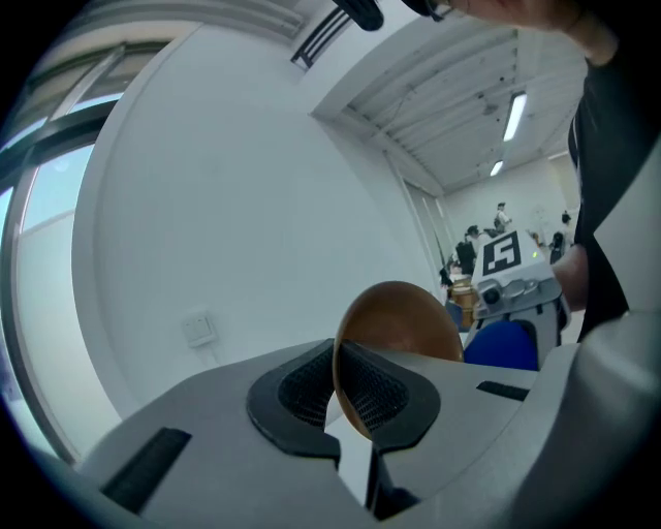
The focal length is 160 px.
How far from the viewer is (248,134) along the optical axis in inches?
21.46

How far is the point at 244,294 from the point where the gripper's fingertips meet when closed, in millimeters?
447

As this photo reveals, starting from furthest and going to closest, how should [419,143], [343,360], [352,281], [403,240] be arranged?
[419,143] → [403,240] → [352,281] → [343,360]

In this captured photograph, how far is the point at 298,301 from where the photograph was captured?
55.8cm

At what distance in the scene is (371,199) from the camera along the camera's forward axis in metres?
1.071

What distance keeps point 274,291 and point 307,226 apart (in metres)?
0.310

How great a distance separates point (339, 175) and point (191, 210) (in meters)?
0.804

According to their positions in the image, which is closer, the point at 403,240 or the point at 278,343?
the point at 278,343

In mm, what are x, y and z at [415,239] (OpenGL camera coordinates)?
(843, 244, -1487)

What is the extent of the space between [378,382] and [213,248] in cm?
53.7

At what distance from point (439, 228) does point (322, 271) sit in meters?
3.642

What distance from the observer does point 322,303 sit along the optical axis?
0.620 metres

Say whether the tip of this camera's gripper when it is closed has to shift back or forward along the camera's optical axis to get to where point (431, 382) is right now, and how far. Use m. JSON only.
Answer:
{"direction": "back", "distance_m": 0.060}

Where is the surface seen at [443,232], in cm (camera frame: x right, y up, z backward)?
(271.8, 74.2, -336.2)

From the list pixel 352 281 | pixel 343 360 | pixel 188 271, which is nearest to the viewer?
pixel 343 360

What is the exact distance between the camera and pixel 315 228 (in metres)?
0.684

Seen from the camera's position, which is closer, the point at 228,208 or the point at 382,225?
the point at 228,208

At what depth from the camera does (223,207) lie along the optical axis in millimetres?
451

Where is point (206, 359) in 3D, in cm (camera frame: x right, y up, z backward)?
(-36.4, -27.5, -32.7)

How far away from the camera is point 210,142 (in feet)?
1.411

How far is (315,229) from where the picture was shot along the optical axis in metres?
0.682

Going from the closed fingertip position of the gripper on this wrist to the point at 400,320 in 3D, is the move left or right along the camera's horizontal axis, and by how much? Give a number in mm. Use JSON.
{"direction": "right", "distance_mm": 60}

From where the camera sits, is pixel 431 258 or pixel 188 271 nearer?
pixel 188 271

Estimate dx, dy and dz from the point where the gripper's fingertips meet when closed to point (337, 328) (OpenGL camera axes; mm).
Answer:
(7, -223, -519)

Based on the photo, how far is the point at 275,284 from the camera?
517 mm

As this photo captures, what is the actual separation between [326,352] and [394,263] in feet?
3.490

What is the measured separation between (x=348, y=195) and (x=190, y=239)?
0.821 m
